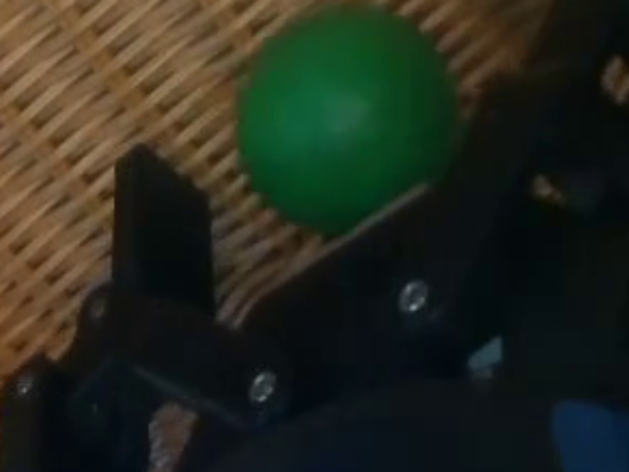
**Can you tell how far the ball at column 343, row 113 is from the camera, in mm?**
246

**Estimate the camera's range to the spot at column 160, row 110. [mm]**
280

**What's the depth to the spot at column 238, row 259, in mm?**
298

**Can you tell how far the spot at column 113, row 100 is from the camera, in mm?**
277

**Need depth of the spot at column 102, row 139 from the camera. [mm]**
282

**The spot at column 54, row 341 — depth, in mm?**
306

